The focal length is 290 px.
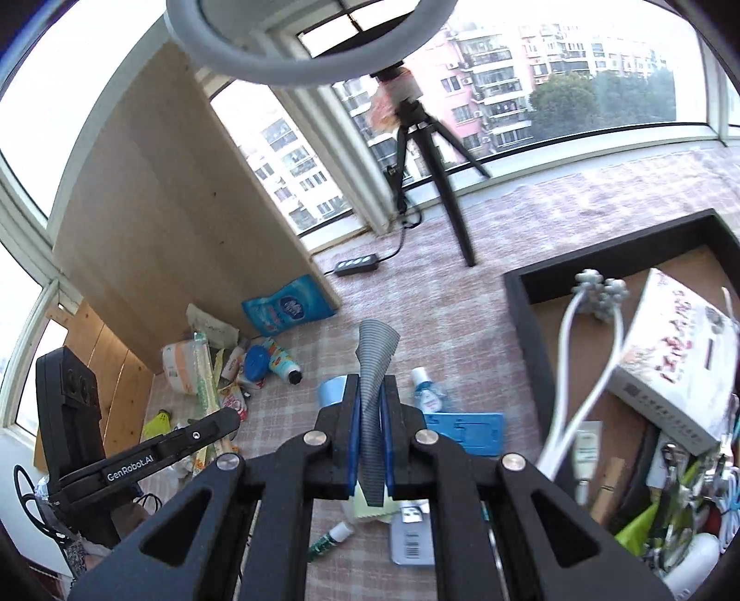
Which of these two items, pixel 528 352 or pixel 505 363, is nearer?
pixel 528 352

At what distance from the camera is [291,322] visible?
37.3 centimetres

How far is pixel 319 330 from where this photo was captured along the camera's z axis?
362 millimetres

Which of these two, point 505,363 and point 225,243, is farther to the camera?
point 225,243

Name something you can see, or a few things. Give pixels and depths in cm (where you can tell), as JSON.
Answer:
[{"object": "grey striped sachet", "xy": [373, 365], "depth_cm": 11.4}, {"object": "white box", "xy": [675, 356]}, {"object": "container", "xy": [523, 296], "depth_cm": 20.7}, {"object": "blue card", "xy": [465, 432], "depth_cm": 20.2}, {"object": "white massage roller", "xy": [571, 333]}]

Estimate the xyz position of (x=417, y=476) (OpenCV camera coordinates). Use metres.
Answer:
(0.013, 0.046, 0.068)

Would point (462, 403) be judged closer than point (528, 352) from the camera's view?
No

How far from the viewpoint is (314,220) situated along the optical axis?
0.46m

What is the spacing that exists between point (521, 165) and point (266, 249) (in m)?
0.38

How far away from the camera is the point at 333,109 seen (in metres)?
0.28

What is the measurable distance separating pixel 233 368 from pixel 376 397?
0.35 m

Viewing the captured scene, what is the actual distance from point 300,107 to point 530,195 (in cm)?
31.3

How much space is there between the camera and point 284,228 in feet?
0.97

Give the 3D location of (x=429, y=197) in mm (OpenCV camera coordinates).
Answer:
(87, -164, 393)

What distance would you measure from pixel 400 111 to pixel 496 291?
205mm

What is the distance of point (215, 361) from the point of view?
15.72 inches

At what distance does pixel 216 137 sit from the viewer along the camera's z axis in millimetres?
223

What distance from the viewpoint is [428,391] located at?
23.6 centimetres
